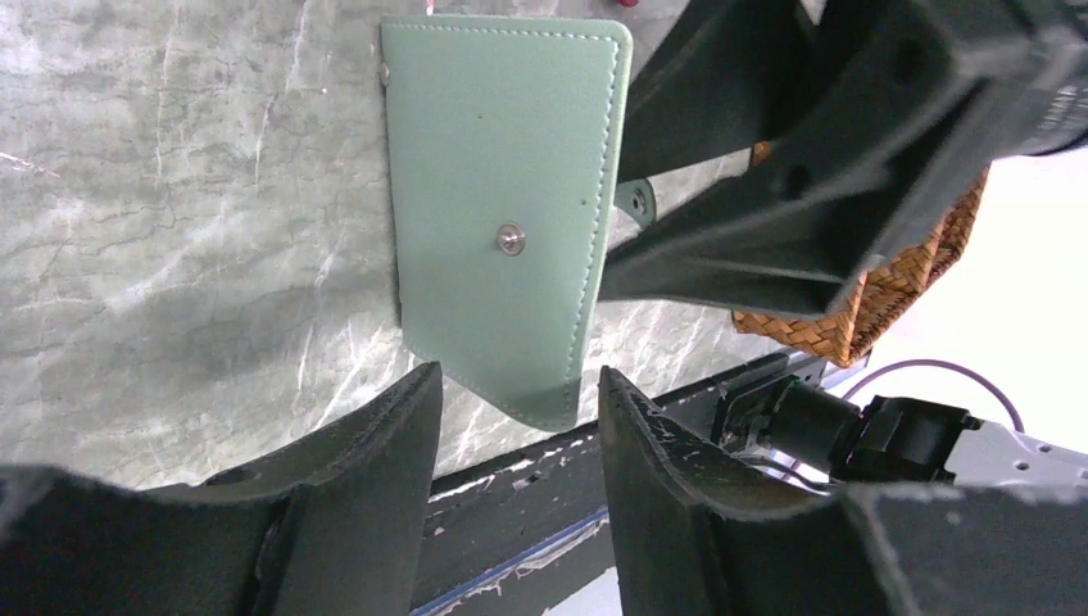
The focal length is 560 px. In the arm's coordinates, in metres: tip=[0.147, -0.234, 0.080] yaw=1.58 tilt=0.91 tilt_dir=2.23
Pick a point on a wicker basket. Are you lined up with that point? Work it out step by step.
Wicker basket: at (841, 336)
Spot straight below the gripper: (383, 306)
Gap right in the picture ≈ 0.250 m
Gap up in the picture ≈ -0.066 m
Picture right, in the arm's axes = (cos(yaw), sin(yaw)) = (cos(1.58), sin(1.58)) = (-0.009, 1.000)
Picture up, in the arm's axes = (-sin(yaw), cos(yaw)) = (-1.000, -0.009)
Move = gap right × picture right + gap up × picture up = 0.250 × (-0.009, 1.000) + (-0.066) × (-1.000, -0.009) = (0.064, 0.251) m
Goal = tip + move = (0.147, -0.234) + (0.064, 0.251) = (0.211, 0.017) m
Distance to move = √(0.064² + 0.251²) = 0.259 m
Lined up (within 0.02 m)? 0.259 ≥ 0.02, so no
